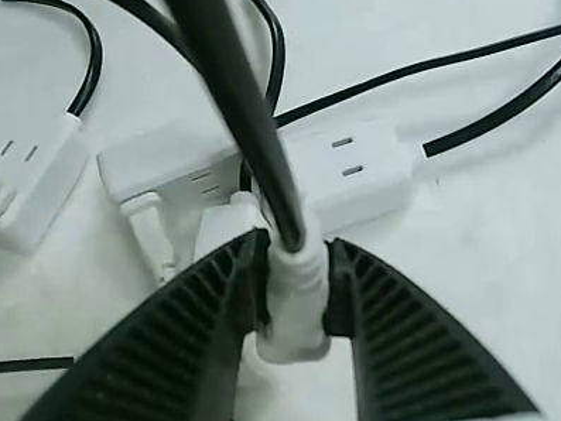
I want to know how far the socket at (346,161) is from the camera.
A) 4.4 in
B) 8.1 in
B
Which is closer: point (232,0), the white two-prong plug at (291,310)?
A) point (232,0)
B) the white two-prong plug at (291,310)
B
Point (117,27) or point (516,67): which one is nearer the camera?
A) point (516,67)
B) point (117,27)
A
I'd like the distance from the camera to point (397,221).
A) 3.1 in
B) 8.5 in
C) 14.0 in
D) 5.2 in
B
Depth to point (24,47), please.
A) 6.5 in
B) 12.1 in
B
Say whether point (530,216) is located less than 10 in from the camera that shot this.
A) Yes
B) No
A
